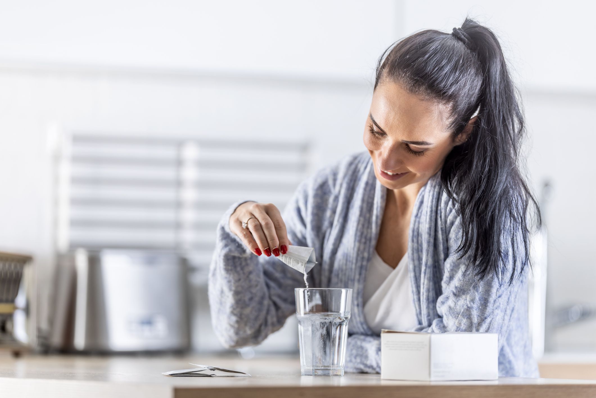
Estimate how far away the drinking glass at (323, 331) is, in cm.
214.6
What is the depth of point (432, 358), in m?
2.051
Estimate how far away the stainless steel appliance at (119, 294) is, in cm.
358.0
